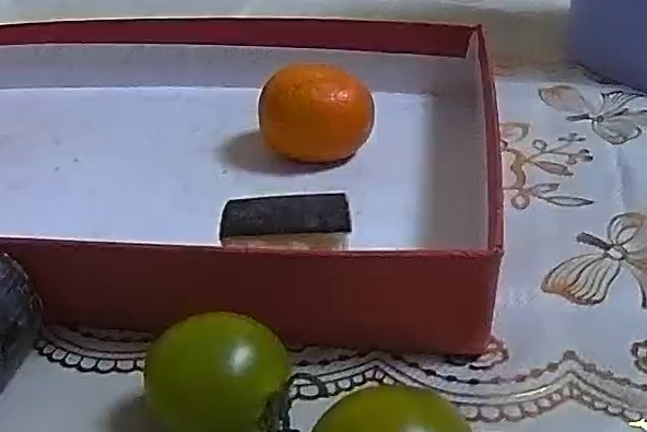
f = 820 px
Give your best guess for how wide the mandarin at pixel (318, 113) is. 4.4 cm
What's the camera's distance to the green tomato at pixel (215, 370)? 17.7 cm
